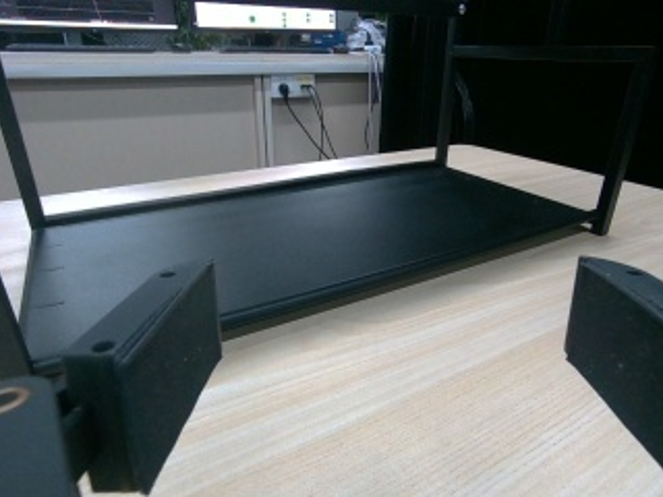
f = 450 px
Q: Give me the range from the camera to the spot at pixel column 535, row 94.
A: 111.6 cm.
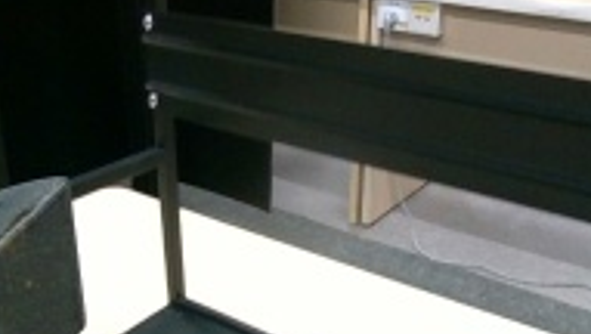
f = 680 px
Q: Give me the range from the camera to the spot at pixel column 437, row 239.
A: 179.8 cm.
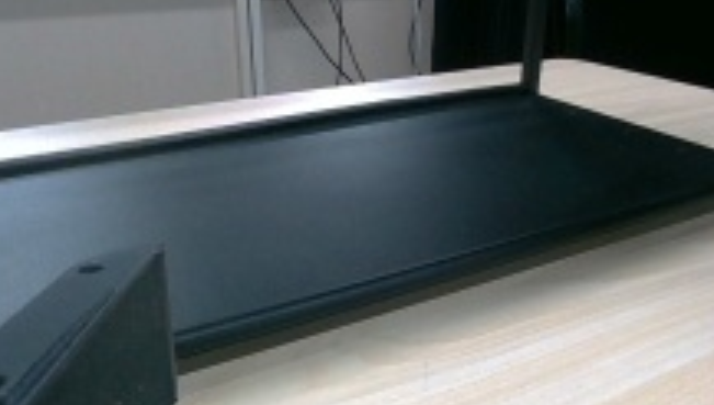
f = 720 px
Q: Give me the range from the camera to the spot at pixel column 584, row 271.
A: 31.4 cm.
